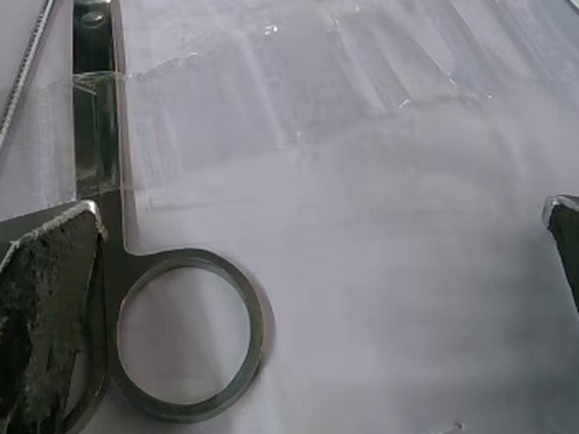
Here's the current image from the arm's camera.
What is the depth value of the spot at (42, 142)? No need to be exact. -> 117 mm
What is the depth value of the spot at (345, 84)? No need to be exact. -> 121 mm
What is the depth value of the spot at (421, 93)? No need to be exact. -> 117 mm
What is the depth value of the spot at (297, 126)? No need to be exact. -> 116 mm
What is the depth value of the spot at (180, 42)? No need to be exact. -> 130 mm
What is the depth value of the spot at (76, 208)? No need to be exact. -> 93 mm
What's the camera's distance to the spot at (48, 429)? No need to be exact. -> 76 mm
